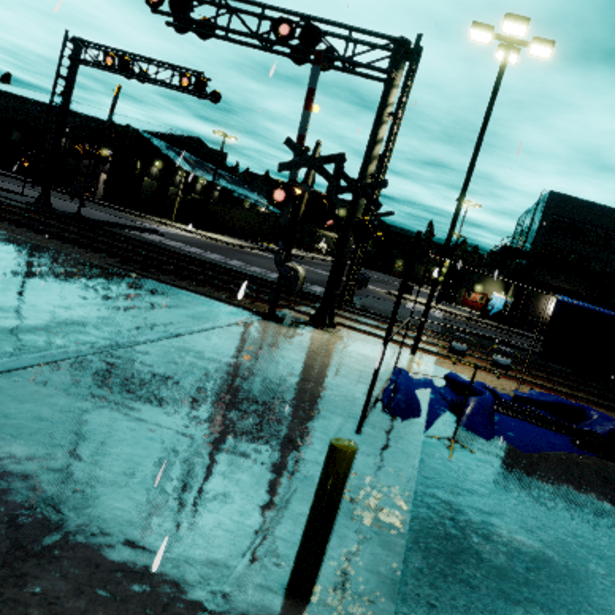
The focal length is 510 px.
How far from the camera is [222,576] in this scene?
3824 mm

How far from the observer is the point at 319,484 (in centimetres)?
369

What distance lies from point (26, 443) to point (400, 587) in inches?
144

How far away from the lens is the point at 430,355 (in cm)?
1638

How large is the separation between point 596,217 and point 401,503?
180ft

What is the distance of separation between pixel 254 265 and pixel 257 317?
2104 centimetres

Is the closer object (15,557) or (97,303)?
(15,557)

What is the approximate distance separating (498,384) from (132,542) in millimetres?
13421

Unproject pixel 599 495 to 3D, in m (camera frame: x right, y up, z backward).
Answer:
(4.92, -3.17, -7.81)

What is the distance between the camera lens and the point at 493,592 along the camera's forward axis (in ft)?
15.0

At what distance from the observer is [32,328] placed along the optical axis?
937 cm

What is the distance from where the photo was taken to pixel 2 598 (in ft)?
10.7

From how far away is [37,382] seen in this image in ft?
21.3

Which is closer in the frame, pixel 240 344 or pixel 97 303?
pixel 240 344

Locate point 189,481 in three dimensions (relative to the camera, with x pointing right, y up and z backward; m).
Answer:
(-1.09, -1.68, -5.05)

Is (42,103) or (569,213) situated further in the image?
(42,103)

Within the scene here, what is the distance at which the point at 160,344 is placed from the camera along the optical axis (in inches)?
372

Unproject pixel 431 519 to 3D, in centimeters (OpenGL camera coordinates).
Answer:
(147, -247, -570)

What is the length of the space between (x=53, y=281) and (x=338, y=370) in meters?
7.50

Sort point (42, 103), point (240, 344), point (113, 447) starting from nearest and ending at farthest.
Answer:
point (113, 447) < point (240, 344) < point (42, 103)

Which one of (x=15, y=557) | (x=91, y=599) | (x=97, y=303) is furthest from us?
(x=97, y=303)

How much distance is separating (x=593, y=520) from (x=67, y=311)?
33.8 feet

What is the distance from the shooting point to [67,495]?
4.42 metres
